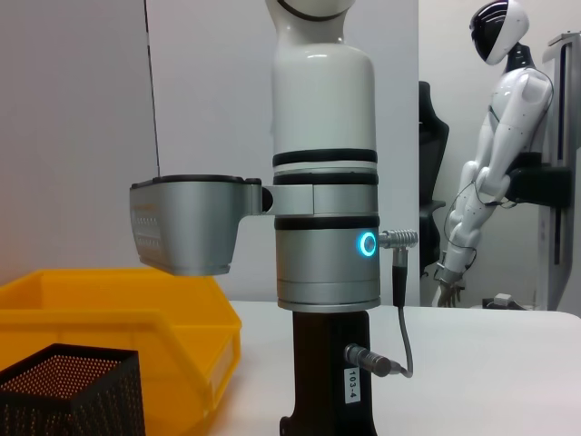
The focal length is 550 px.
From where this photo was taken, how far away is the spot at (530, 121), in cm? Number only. 188.1
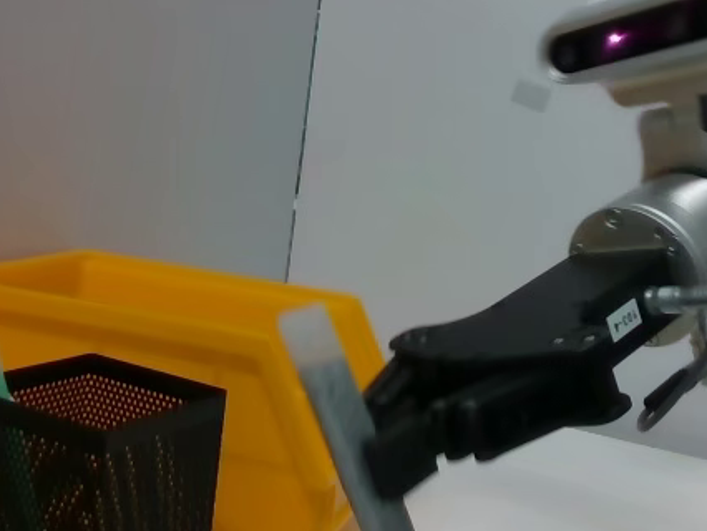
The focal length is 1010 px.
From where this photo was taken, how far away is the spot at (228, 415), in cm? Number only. 47.0
